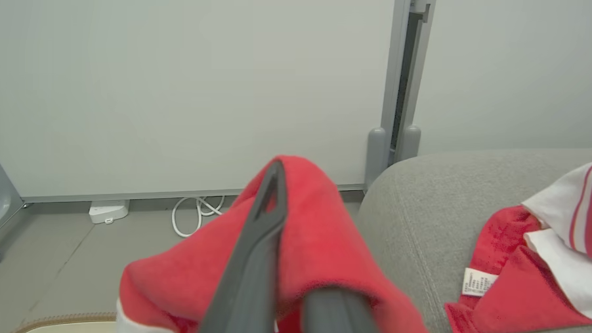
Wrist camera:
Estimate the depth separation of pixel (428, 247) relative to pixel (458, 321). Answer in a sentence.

Along the depth axis, pixel (428, 247) lies beyond pixel (458, 321) by 90 mm.

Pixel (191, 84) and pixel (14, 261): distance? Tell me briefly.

The straight-line distance between pixel (191, 84) and pixel (14, 261) is 620 mm.

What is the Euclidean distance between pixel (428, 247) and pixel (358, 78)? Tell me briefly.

Straight-line distance, pixel (428, 247) to pixel (358, 78): 430 mm.

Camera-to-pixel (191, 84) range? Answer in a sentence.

From the viewpoint of this photo, pixel (191, 84) is 662 mm away.

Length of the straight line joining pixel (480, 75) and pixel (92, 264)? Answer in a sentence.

Measured point to point, pixel (480, 75) and pixel (92, 264) are 961 mm apart.

